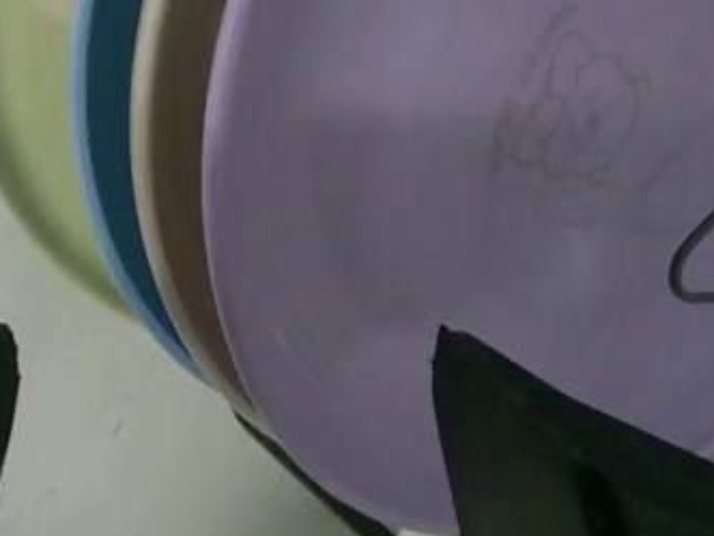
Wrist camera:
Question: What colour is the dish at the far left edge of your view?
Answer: Light green

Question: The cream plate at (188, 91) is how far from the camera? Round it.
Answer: Close to 14 centimeters.

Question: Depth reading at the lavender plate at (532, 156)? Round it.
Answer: Looks like 19 centimeters.

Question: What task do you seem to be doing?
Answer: Handling or stacking plates

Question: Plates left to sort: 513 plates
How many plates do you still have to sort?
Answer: 513 plates

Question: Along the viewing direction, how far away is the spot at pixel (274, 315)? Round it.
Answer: It's about 16 centimeters away.

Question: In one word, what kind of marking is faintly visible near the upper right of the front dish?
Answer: Cartoon

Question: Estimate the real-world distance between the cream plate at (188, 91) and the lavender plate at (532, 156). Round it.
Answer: My estimate is 8 centimeters.

